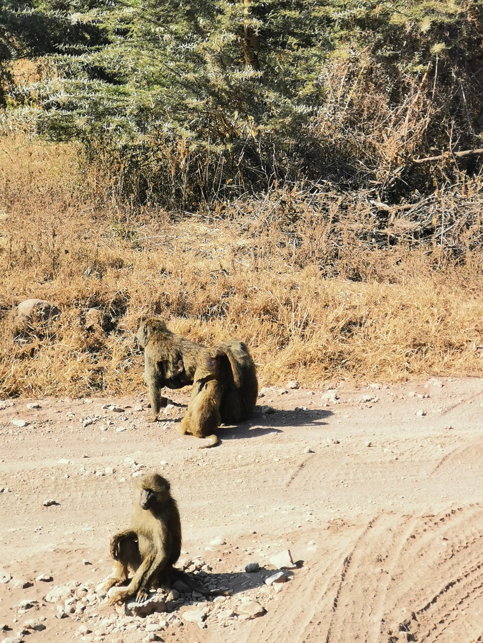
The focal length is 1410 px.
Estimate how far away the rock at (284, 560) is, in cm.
932.0
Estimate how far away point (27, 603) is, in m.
8.641
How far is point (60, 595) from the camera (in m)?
8.828
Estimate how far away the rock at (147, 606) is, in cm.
841.4
